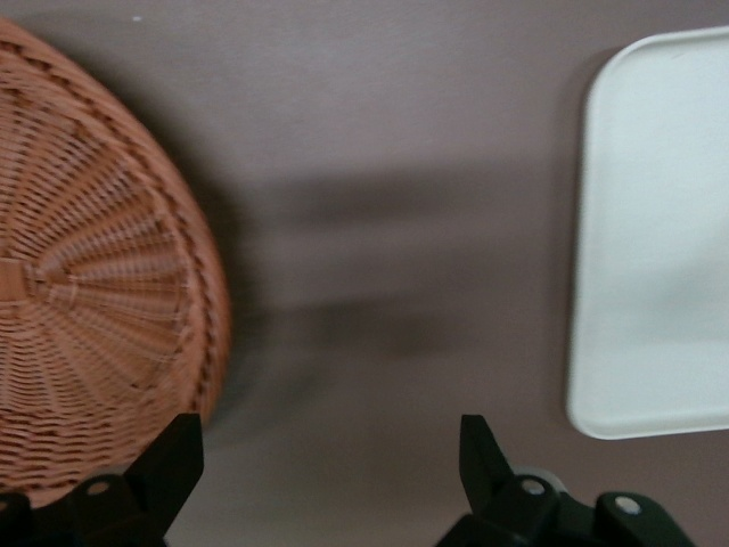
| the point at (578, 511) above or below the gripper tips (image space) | Below |
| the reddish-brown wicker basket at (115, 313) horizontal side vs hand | Left |
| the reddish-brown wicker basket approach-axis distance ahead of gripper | 12.5 centimeters |
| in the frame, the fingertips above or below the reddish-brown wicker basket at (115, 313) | Below |
